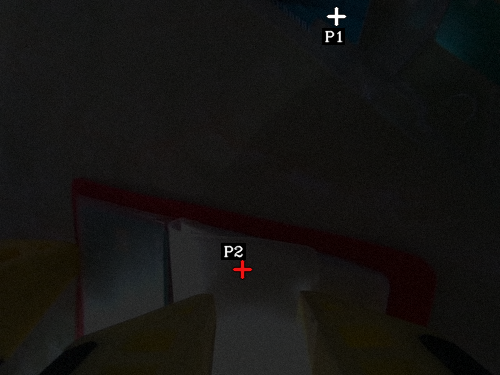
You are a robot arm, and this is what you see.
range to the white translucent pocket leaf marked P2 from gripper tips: 15 millimetres
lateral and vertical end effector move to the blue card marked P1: right by 17 millimetres; up by 79 millimetres
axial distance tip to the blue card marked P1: 6 millimetres
